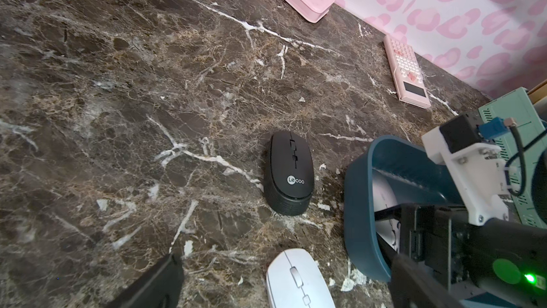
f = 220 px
In your own frame, how far and which ways do you need to move to touch the white mouse at (299, 295)? The move is 0.014 m to the right, 0.121 m down and 0.057 m forward.
How much space is there between your fingertips and the black mouse at (288, 173)? Distance is 0.148 m.
